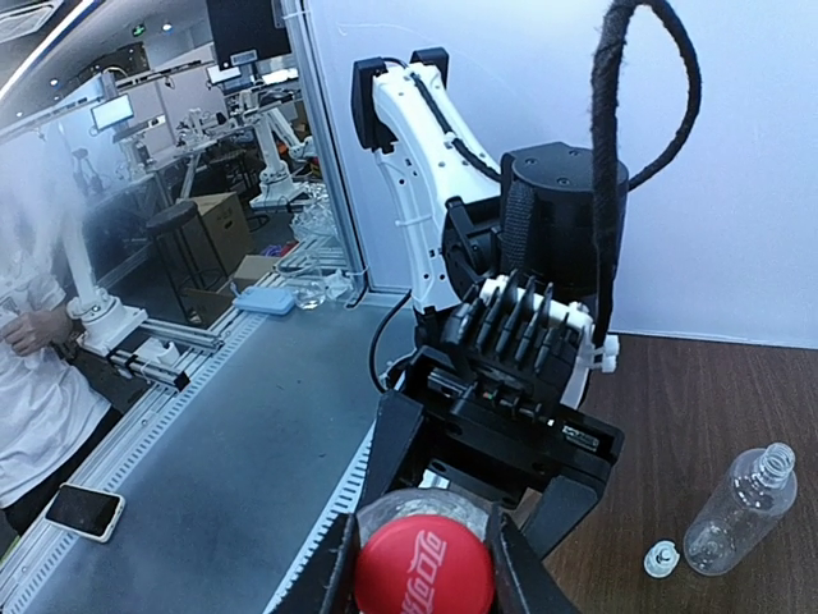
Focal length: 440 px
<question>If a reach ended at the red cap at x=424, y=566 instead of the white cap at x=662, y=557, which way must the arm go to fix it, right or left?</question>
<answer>right</answer>
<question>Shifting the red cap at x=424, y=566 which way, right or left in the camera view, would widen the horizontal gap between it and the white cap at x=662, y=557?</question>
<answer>left</answer>
